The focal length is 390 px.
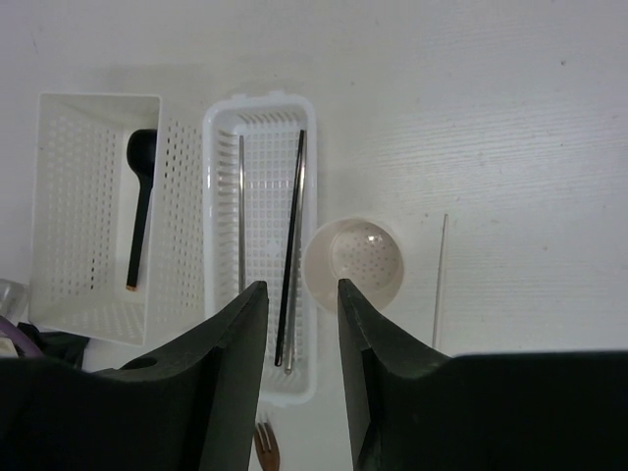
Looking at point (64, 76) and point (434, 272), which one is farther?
point (64, 76)

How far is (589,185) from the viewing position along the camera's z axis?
317mm

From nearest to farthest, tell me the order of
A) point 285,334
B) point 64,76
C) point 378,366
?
point 378,366
point 285,334
point 64,76

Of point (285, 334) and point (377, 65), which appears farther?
point (285, 334)

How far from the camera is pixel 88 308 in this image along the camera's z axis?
1.236ft

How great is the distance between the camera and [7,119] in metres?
0.458

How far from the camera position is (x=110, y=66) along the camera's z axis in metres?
0.421

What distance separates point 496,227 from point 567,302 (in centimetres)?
8.6

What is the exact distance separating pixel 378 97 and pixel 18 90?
42.3cm

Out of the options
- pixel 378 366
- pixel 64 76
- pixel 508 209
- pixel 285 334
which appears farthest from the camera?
pixel 64 76

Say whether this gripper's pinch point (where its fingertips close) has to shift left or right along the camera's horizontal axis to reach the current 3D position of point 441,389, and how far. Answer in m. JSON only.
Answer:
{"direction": "right", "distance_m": 0.017}

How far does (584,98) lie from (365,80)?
0.182 meters

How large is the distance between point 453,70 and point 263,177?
0.199m

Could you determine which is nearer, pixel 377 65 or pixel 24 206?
pixel 377 65

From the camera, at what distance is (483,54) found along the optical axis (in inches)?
13.07

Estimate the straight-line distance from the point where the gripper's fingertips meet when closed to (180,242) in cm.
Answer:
21.5

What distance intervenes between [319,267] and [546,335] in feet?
0.667

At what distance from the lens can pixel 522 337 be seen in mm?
334

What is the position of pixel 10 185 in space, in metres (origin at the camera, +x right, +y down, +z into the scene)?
(-0.369, -0.063, 0.462)

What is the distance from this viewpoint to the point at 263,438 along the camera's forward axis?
1.297ft

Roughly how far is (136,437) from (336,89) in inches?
14.08

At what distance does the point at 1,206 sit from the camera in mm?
466

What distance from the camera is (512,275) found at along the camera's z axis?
33.3cm

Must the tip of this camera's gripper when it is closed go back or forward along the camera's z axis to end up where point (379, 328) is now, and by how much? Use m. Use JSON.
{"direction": "back", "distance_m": 0.055}

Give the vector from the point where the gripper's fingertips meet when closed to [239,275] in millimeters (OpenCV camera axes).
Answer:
(-71, 18, 241)

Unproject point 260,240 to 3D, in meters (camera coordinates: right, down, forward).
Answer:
(-0.055, 0.003, 0.385)

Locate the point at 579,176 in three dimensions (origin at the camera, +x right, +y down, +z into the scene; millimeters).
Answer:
(219, -52, 318)
